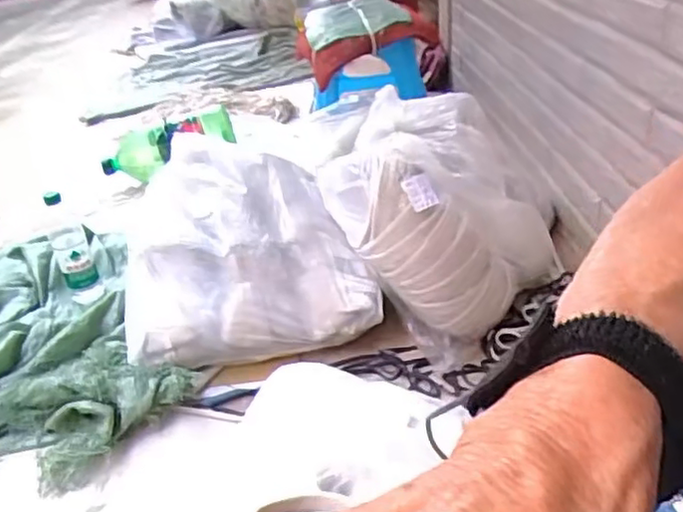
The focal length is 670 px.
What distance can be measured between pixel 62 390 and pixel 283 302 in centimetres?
36.4

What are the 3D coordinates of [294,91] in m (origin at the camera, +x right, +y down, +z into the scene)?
(-0.175, -0.610, 2.465)

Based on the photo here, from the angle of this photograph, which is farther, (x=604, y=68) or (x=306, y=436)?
(x=604, y=68)

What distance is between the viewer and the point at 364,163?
1046mm

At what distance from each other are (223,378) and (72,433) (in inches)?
9.22

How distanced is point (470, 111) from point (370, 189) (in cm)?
29.2

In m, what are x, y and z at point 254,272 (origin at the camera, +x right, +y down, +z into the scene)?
(-0.141, 0.027, 1.074)

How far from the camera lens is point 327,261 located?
3.593 feet

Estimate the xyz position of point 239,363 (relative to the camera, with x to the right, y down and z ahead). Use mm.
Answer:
(-166, 174, 1082)

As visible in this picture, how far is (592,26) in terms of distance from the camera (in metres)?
1.139

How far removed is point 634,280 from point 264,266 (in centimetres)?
89.4

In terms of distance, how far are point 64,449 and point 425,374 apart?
1.728 feet

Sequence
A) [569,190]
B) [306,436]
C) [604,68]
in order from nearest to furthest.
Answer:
[306,436], [604,68], [569,190]

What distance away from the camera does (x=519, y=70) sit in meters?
1.509

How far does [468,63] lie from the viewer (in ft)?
6.728

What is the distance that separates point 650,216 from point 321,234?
889 millimetres

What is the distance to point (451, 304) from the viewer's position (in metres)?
0.998

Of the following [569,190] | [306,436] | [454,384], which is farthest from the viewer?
[569,190]

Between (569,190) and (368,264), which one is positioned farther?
(569,190)

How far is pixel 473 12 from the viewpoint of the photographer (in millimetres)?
1926

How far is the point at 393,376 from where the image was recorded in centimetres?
102.4

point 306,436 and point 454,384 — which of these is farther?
point 454,384

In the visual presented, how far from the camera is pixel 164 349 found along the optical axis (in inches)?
40.61
